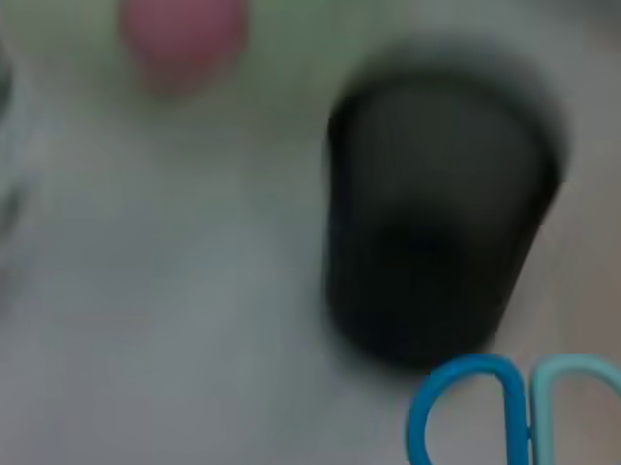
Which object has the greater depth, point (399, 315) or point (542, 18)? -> Point (542, 18).
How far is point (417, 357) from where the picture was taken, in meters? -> ~0.316 metres.
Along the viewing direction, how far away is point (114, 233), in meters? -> ~0.391 metres.
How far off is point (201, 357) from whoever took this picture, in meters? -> ~0.359 metres.
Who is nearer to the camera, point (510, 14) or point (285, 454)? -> Point (285, 454).
